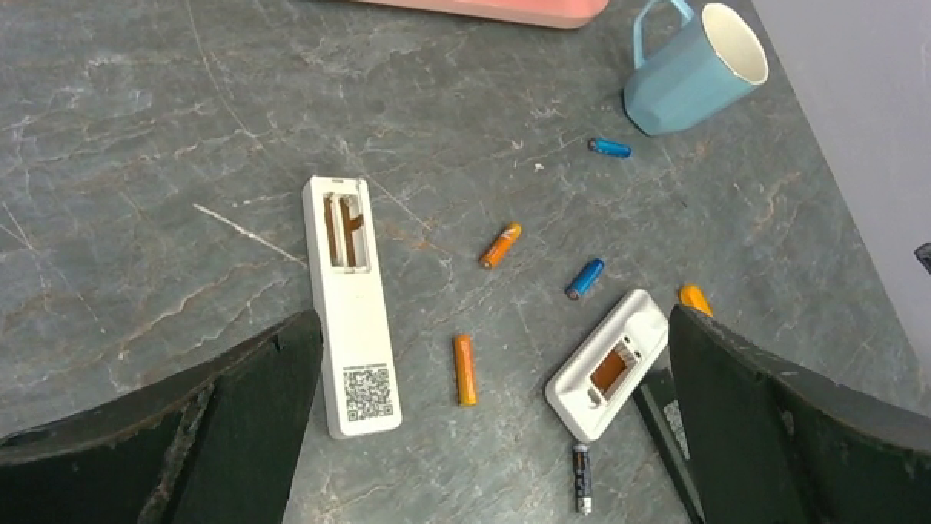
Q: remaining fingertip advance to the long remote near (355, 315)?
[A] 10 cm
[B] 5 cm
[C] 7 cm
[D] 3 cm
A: A
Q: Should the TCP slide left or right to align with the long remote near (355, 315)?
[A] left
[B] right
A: A
